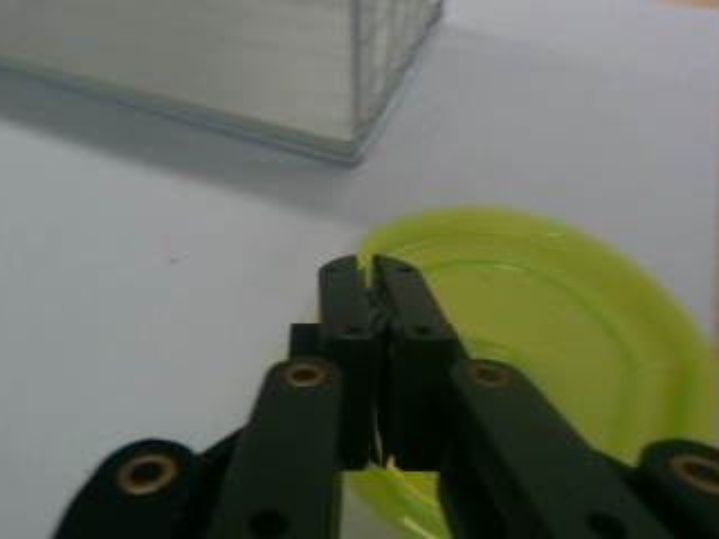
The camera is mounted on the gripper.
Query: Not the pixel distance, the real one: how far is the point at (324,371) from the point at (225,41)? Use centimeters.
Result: 30.3cm
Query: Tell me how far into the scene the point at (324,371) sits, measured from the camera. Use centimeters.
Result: 7.1cm
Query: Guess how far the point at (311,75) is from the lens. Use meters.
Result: 0.288m
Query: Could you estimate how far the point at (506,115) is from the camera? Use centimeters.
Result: 28.7cm
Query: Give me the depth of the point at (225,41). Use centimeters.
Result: 31.2cm
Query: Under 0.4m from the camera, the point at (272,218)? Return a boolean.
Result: true
